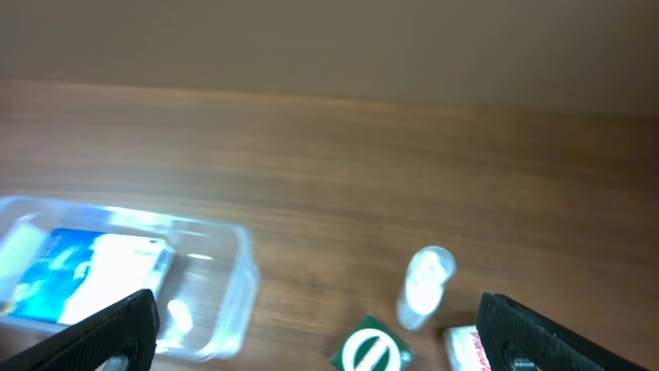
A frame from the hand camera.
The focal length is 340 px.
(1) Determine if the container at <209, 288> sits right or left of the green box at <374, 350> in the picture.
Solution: Left
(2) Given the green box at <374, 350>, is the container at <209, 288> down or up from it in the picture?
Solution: Up
